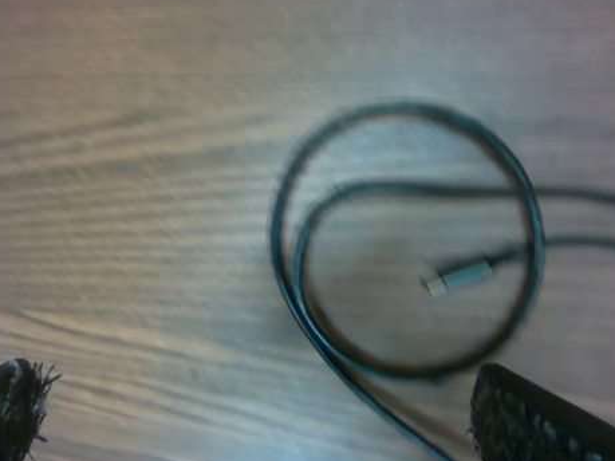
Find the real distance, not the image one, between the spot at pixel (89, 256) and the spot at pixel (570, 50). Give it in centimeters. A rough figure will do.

26cm

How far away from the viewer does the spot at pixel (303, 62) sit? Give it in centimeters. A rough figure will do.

22cm

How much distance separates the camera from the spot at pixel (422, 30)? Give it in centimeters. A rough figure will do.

21cm

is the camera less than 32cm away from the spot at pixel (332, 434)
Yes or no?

yes

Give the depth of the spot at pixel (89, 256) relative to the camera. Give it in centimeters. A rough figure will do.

24cm

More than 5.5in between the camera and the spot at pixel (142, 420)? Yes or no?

yes

